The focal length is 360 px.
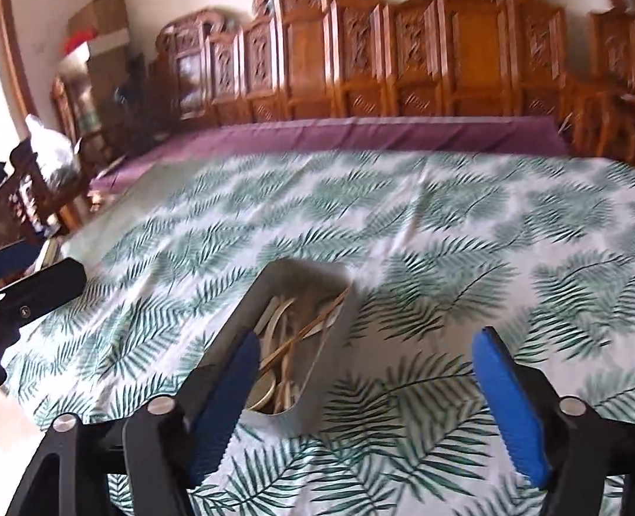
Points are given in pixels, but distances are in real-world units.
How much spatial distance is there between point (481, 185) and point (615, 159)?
38.9cm

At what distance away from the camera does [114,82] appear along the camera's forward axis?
5.508 ft

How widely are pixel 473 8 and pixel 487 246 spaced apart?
43.08 inches

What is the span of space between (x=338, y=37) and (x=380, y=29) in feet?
0.580

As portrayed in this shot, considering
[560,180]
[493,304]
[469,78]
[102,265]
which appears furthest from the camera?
[469,78]

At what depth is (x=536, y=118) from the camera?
107.8 centimetres

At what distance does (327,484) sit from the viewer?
283mm

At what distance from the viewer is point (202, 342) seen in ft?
1.488

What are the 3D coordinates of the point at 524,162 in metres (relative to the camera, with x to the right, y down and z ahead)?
(0.429, -0.198, 0.647)

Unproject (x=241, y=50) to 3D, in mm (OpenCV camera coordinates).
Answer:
(-391, -970, 1495)

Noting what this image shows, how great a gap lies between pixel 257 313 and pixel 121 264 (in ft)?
1.266

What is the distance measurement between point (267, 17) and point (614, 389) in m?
1.728

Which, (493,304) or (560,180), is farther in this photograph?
(560,180)

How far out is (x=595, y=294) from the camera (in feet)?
1.180

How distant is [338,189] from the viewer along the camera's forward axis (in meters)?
0.696

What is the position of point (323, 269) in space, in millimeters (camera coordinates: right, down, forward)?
(7, 14, 453)

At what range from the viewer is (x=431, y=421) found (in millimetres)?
309

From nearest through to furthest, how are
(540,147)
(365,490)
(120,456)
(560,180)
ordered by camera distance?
(120,456) → (365,490) → (560,180) → (540,147)

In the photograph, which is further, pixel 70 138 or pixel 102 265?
pixel 70 138

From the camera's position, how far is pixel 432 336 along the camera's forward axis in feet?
1.268

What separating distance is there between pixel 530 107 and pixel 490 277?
1.036 meters

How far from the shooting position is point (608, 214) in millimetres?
465

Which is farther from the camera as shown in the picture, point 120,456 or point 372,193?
point 372,193
